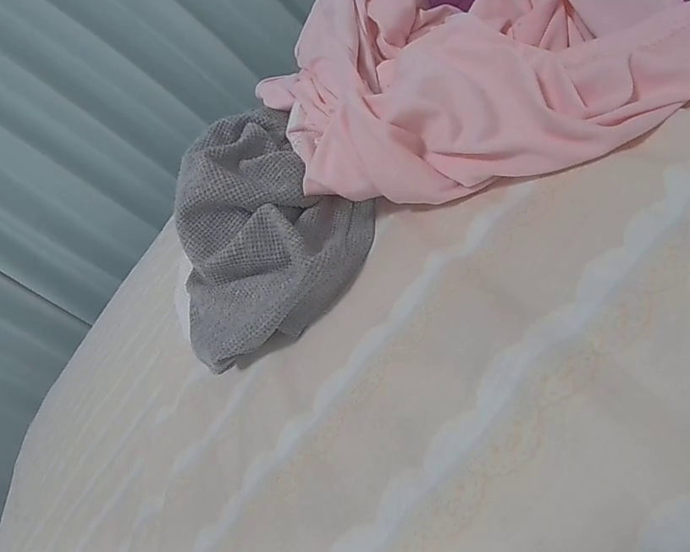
The camera sees the surface at x=686, y=399 at a depth of 0.099 m.
In this image, the depth of the surface at x=98, y=284 is roughly 1.403 m.
From the lens, the surface at x=679, y=458 is about 0.090 m away.
Of the surface at x=110, y=332 and the surface at x=179, y=532, the one in front from the camera's view is the surface at x=179, y=532.
Of the surface at x=358, y=315 and the surface at x=614, y=195, the one in front from the camera's view is the surface at x=614, y=195.
